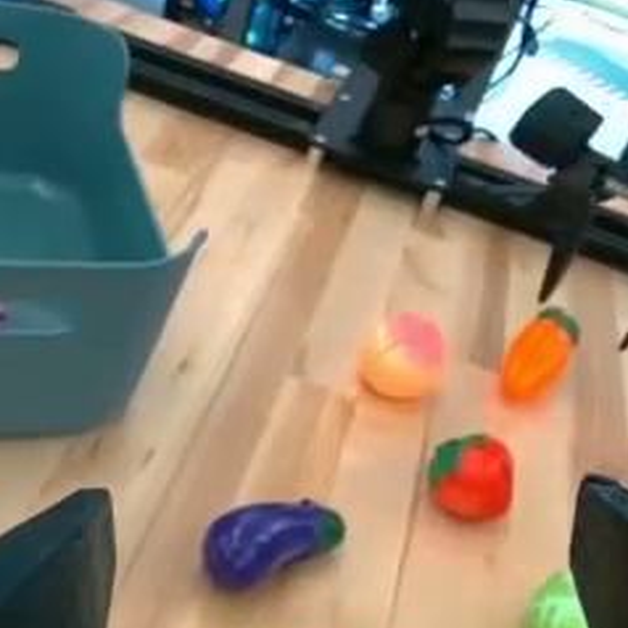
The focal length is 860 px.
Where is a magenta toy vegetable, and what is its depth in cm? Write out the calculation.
Position in the image: (265, 536)
Edge pixels: (255, 505), (284, 565)
Span in pixels = √((284 − 255)² + (565 − 505)²) = 67 px
Physical span ≈ 3.0 cm
Depth = focal length × physical span ÷ span in pixels = 860 × 3.0 ÷ 67 = 38.5 cm
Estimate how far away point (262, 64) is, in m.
0.870
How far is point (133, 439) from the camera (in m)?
0.448
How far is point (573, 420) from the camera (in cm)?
56.1
